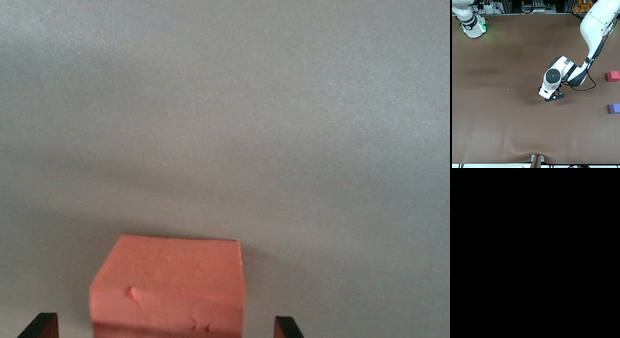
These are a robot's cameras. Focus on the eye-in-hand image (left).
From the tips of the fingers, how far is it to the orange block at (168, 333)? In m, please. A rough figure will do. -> Distance is 0.03 metres.
